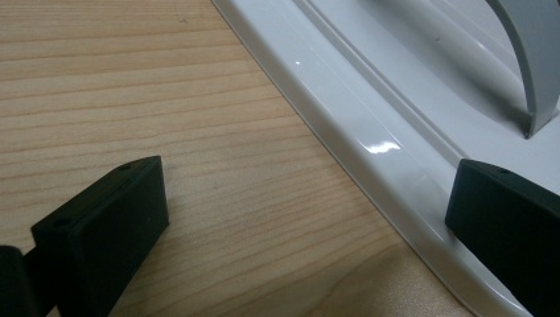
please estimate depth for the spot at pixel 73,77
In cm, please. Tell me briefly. The camera is 12.2 cm from the spot at pixel 73,77.
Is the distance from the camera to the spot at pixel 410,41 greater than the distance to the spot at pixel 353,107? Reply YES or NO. YES
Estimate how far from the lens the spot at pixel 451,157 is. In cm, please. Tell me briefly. Looks like 11.4 cm.
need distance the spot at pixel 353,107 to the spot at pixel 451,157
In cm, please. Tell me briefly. Around 4.4 cm, point to point.
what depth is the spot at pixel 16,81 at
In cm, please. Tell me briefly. Close to 11.7 cm.
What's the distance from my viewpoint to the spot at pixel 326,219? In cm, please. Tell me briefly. Around 10.9 cm.
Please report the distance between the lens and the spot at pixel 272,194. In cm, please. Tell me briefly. Around 11.1 cm.
